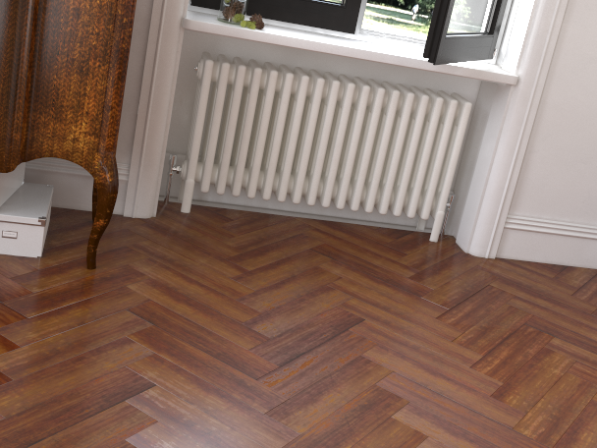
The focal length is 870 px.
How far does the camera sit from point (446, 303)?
365cm

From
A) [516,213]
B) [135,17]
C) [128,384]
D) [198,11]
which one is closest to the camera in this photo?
[128,384]

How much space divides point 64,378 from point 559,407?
1642 millimetres

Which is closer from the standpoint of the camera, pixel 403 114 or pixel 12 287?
pixel 12 287

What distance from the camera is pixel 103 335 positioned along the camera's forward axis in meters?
2.86

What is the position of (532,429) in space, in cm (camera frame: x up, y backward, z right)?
(-66, -281, 75)

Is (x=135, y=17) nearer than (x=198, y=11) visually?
Yes

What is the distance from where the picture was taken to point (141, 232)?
374cm

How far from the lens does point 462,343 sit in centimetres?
332

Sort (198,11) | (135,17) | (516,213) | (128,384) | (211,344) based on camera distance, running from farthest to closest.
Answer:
(516,213) > (198,11) > (135,17) > (211,344) > (128,384)

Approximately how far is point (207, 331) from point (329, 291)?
687 mm

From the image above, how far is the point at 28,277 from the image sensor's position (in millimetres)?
3139

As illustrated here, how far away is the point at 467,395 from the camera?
2945mm

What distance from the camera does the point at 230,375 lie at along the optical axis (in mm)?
2769

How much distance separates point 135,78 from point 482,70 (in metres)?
1.55

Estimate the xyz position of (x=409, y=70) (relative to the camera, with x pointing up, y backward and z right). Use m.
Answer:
(0.76, -4.29, 0.55)

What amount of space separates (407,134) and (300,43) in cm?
79

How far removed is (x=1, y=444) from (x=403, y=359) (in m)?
1.42

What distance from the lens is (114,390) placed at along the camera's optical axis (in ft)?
8.43

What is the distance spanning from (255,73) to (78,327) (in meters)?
1.53

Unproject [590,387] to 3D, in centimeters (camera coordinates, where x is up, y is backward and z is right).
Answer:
(-60, -318, 107)

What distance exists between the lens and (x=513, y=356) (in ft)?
10.8
